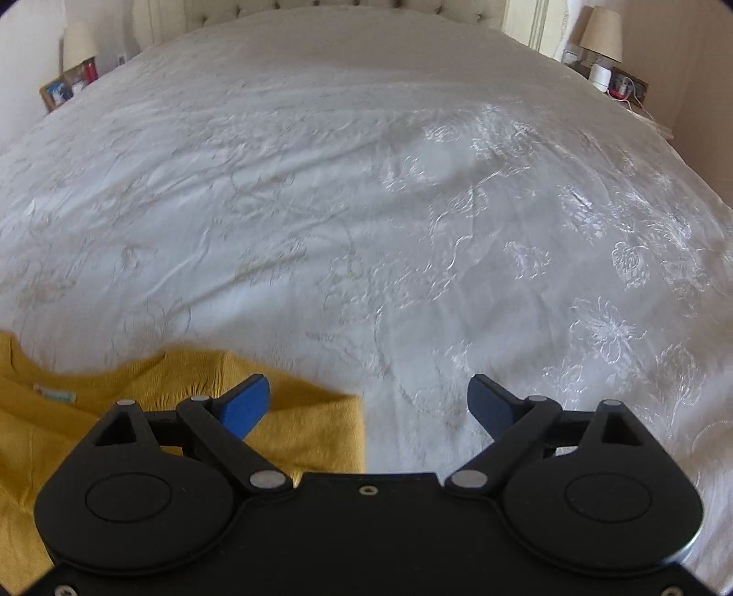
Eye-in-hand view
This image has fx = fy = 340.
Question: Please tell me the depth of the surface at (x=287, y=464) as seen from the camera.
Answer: The picture puts the surface at (x=287, y=464) at a depth of 14.8 centimetres.

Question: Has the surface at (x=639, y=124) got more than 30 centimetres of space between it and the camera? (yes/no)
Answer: Yes.

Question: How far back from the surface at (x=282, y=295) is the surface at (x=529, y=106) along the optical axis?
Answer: Subtracting the depth of the surface at (x=282, y=295) from that of the surface at (x=529, y=106) gives 26.9 centimetres.

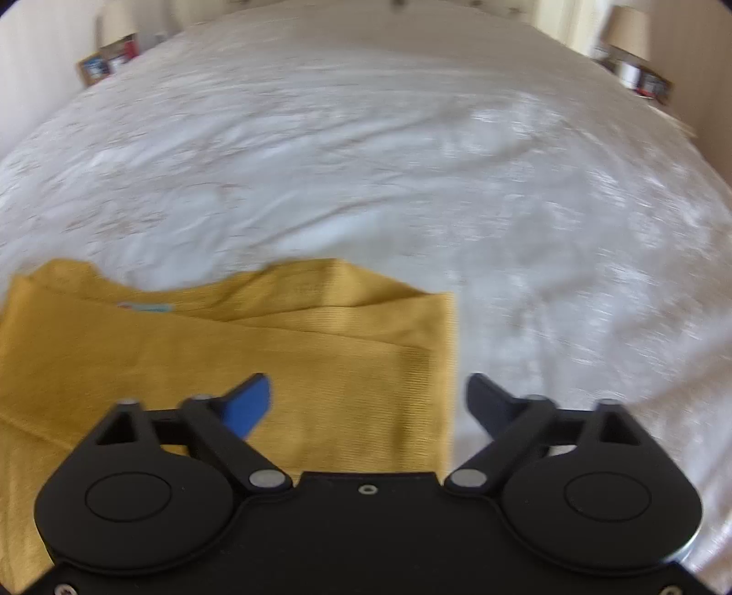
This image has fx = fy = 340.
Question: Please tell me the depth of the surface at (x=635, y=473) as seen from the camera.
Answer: The picture puts the surface at (x=635, y=473) at a depth of 4.6 centimetres.

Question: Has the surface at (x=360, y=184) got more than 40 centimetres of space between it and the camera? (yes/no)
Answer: No.

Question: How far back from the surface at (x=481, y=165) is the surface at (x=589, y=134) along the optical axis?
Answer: Subtracting the depth of the surface at (x=481, y=165) from that of the surface at (x=589, y=134) gives 7.9 centimetres.

